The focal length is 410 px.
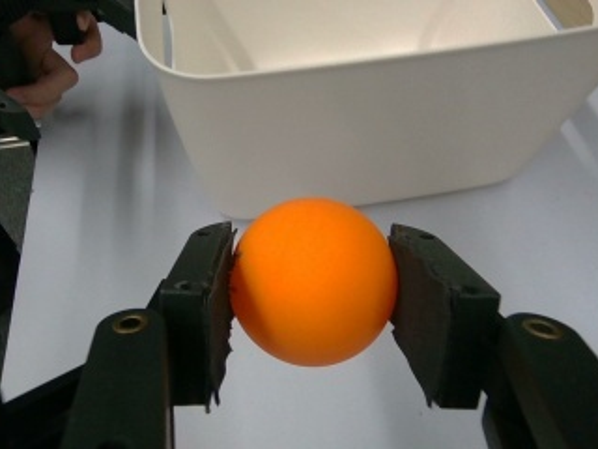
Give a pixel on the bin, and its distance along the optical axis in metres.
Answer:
(398,122), 0.220 metres

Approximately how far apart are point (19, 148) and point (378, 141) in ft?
4.268

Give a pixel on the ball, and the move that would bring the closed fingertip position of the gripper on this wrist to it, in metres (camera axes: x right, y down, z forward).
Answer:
(314,279), offset (0.002, 0.001, -0.040)

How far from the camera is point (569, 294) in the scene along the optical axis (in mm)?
283

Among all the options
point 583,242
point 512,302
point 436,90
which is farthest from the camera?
point 583,242

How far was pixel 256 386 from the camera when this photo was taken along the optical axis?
0.815ft

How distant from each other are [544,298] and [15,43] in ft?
1.309

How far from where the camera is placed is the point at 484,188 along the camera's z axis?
32.1 centimetres

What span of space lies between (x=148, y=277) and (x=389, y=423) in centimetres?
18.2

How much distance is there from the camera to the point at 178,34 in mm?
279

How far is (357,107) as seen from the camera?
20.4 centimetres

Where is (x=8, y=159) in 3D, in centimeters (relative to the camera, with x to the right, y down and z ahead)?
(-86.6, -19.3, 114.2)

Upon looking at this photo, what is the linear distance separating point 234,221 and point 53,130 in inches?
7.47

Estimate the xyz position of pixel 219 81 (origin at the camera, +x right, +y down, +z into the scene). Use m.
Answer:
(-0.034, -0.061, 0.171)

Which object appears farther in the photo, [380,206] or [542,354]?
[380,206]

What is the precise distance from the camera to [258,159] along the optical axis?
0.228m

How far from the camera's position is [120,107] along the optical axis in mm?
353

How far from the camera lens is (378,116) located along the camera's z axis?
213 mm

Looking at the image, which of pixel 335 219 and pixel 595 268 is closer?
pixel 335 219
